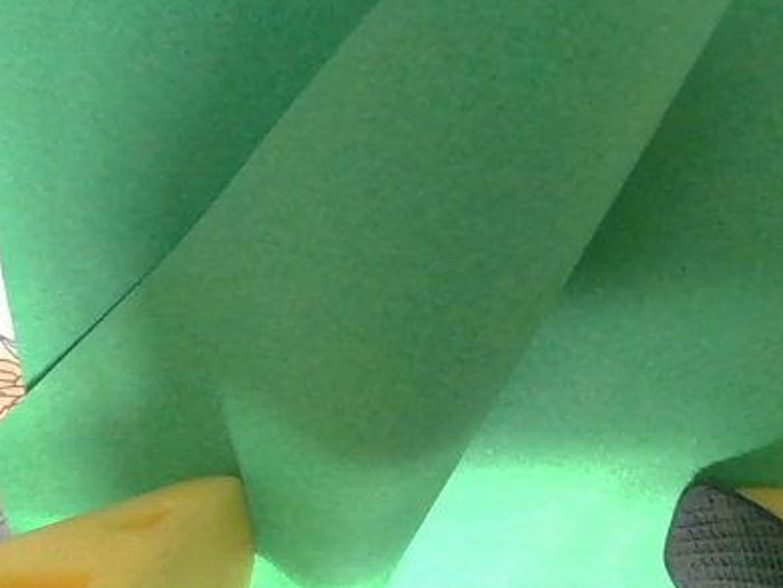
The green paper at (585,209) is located 4.0 cm from the end effector's fingertips.
